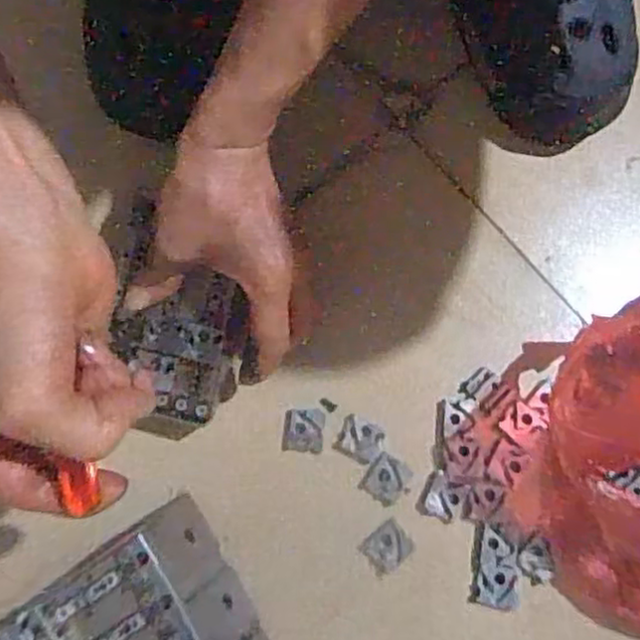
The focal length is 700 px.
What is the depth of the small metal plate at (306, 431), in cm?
45.3
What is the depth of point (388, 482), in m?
0.441
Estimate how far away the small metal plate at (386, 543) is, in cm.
43.3
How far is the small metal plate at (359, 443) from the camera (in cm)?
44.9
